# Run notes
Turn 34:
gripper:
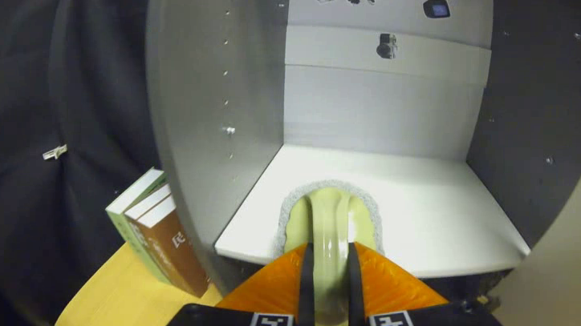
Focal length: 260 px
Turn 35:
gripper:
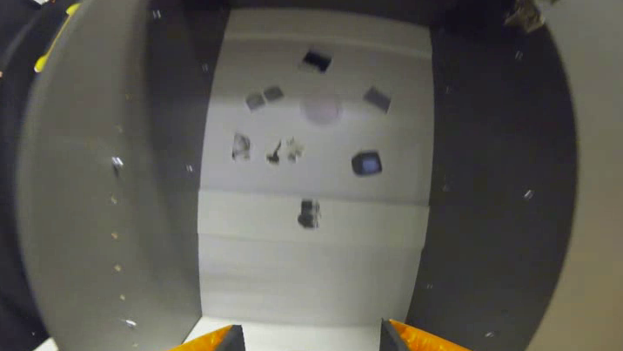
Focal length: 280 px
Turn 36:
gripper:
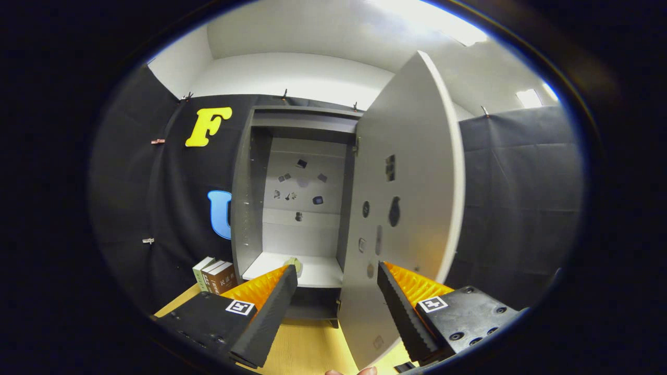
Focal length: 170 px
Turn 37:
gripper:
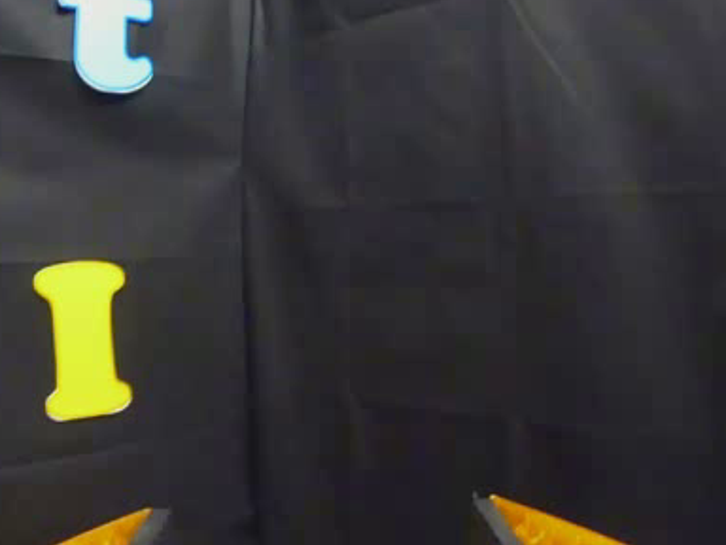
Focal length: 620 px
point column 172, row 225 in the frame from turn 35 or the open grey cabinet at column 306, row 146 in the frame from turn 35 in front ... point column 172, row 225 in the frame from turn 35
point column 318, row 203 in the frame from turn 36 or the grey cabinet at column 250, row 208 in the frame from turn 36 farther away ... point column 318, row 203 in the frame from turn 36
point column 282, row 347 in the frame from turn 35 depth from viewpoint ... 0.302 meters
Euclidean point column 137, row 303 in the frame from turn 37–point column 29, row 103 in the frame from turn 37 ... 0.488 meters
